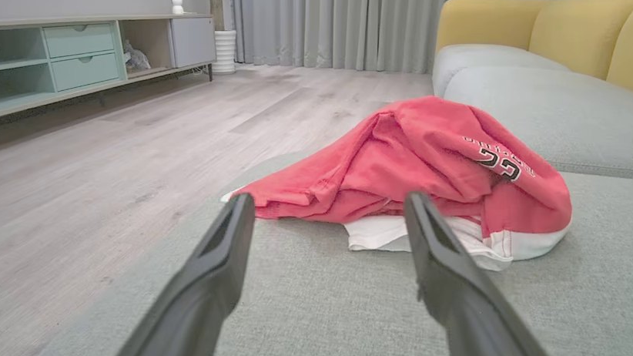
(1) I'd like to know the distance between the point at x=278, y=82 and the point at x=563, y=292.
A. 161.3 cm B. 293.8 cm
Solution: B
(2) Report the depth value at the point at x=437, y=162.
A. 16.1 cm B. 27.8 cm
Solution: B
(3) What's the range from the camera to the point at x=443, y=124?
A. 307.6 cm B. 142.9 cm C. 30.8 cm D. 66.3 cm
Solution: C
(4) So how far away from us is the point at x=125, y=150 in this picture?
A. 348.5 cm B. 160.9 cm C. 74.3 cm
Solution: B
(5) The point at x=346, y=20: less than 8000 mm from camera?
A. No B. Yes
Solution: B
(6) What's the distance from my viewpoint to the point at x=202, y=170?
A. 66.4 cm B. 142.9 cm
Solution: B
